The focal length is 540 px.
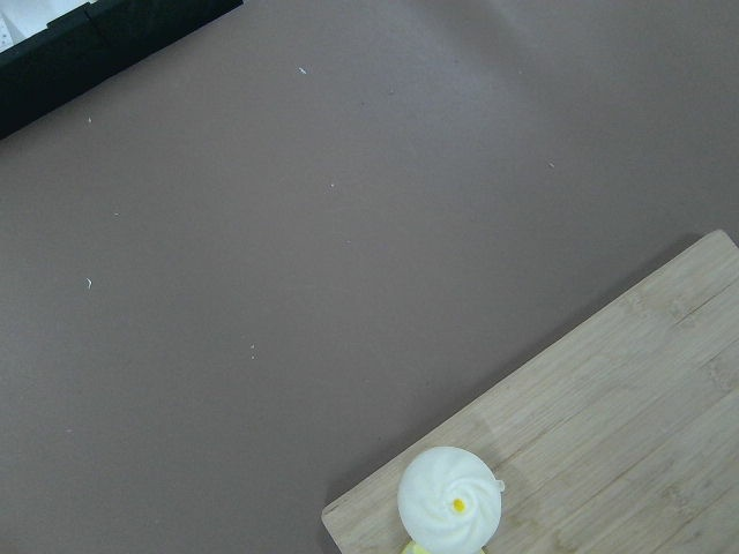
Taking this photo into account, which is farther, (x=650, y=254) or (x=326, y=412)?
(x=650, y=254)

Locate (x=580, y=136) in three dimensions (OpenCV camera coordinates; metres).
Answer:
(0.156, -0.106, 0.398)

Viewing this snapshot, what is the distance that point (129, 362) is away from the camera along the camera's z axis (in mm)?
357

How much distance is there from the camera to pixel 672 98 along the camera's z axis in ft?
1.332

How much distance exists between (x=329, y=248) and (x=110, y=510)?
218 mm

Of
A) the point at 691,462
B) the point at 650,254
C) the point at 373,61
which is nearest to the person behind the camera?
the point at 691,462

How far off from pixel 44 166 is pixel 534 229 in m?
0.354

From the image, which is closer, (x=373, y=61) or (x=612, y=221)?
(x=612, y=221)

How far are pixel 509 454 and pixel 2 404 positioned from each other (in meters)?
0.328

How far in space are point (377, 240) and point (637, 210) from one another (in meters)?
0.189

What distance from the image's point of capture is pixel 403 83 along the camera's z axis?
0.406m

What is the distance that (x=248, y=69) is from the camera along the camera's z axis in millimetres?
406

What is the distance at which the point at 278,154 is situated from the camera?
1.284 feet

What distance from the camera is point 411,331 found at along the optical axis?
0.364 meters

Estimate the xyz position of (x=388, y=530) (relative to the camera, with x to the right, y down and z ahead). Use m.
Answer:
(0.011, 0.150, 0.322)

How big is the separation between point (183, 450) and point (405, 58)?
12.70 inches

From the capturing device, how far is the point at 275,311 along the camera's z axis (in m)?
0.366

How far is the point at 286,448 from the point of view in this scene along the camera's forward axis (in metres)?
0.346

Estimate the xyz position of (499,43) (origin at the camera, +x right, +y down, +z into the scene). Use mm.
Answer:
(100, -183, 415)

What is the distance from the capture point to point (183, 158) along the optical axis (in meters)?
0.389

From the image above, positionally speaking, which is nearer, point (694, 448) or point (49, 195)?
point (694, 448)

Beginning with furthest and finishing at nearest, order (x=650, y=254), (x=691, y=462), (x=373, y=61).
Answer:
1. (x=373, y=61)
2. (x=650, y=254)
3. (x=691, y=462)

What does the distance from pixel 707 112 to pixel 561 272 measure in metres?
0.174
